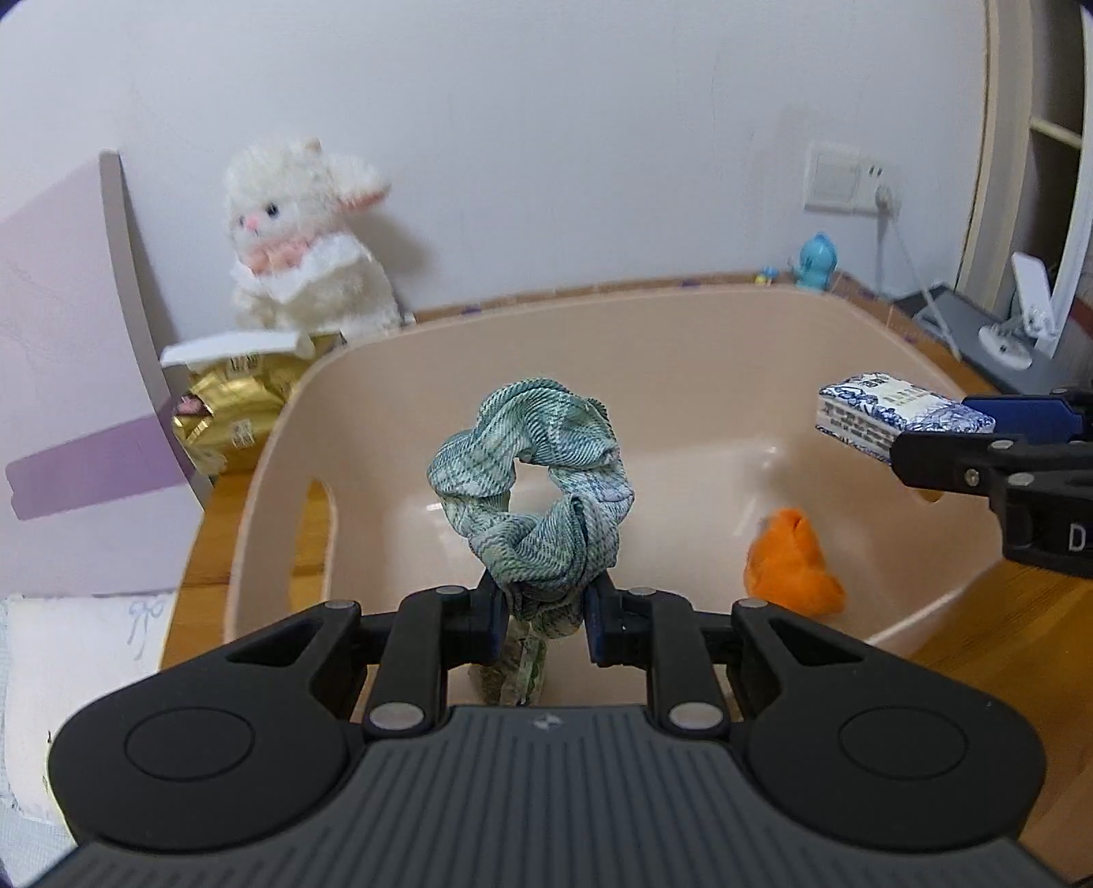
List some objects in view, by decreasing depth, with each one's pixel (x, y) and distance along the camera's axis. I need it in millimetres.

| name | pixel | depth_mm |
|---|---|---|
| white wall socket | [839, 178] | 499 |
| blue figurine | [818, 257] | 487 |
| white plush sheep | [299, 265] | 352 |
| gold snack bag | [240, 384] | 327 |
| beige plastic basket | [709, 394] | 293 |
| orange cloth | [785, 566] | 220 |

